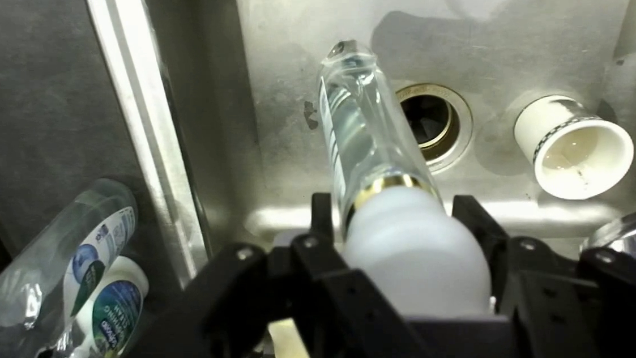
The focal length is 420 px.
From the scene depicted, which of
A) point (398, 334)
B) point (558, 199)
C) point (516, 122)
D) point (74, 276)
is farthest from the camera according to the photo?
point (558, 199)

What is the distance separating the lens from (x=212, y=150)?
437mm

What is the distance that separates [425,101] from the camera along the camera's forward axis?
1.618ft

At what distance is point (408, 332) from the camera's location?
0.261 ft

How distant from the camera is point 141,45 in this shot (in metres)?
0.33

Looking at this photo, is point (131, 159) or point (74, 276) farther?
point (131, 159)

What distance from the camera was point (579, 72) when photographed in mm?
434

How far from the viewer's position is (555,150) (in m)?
0.46

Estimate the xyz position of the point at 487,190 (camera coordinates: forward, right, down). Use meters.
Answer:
(0.515, 0.211, 0.014)

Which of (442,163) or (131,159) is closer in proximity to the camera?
(131,159)

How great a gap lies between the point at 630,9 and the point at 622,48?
3.7 centimetres

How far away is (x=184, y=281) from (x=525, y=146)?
0.39 m

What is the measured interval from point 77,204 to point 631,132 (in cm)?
56.2

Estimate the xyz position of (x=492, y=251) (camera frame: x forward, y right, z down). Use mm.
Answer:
(132, 55, 23)

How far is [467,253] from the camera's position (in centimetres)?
12.4

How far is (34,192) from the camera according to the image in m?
0.41

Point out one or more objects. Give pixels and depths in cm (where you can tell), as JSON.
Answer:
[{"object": "sink floor", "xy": [291, 4], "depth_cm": 42.5}, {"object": "bottle", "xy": [367, 118]}, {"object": "white checkered-rim cup", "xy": [558, 141]}, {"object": "drain", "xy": [460, 135], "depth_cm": 48.7}]

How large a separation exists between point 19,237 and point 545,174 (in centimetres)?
54.7
